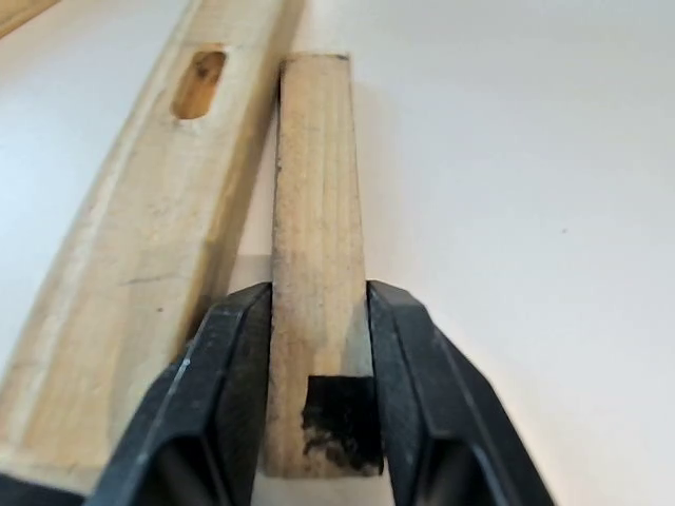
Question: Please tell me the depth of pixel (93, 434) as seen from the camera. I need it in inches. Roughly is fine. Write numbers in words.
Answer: Three inches.

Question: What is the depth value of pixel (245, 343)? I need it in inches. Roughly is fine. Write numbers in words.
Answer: Three inches.

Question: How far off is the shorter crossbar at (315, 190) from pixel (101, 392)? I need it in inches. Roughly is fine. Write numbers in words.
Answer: Three inches.

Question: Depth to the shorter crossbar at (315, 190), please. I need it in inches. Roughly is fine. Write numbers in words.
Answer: Four inches.

